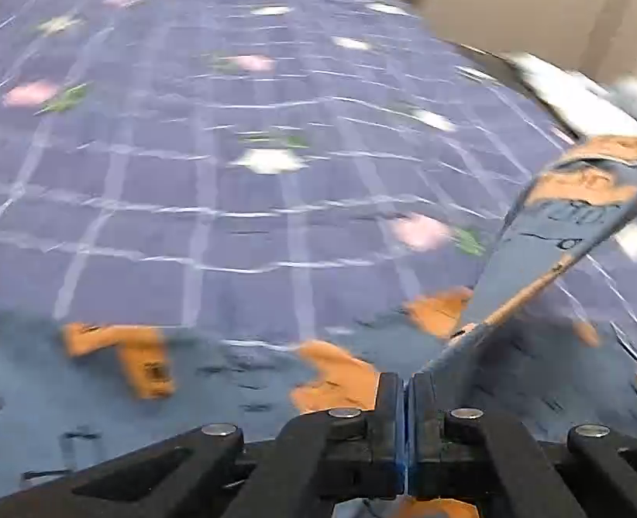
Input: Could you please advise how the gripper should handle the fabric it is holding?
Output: Keep a firm grip on the pinched fold and move it slowly so that the fabric doesn't slip or drag the sheet beneath it.
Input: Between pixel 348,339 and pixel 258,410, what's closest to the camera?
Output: pixel 258,410
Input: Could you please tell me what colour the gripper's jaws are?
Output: The gripper's jaws are black.
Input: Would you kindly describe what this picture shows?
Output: A gripper is holding up part of a blue-grey cloth with orange patches, which lies on a purple checked sheet decorated with pink and white flowers.
